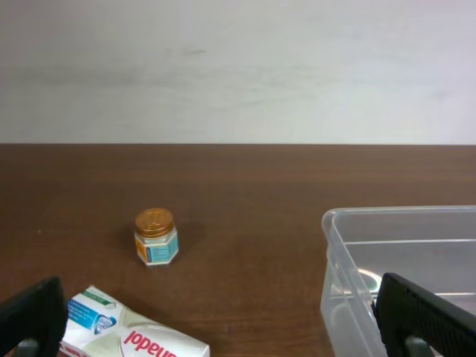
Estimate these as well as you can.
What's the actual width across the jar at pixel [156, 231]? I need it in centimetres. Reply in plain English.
A gripper closing on the jar at pixel [156, 231] needs an opening of about 4.2 cm.
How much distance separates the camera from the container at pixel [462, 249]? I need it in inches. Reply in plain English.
The container at pixel [462, 249] appears at a camera distance of 11.4 in.
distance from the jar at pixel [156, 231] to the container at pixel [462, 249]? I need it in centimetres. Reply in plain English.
A string stretched from the jar at pixel [156, 231] to the container at pixel [462, 249] would measure 28.8 cm.
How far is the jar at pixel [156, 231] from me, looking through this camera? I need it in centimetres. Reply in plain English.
The distance from the camera to the jar at pixel [156, 231] is 32.4 cm.
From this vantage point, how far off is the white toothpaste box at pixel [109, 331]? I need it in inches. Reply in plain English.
Seen from the camera, the white toothpaste box at pixel [109, 331] lies at a depth of 9.4 in.
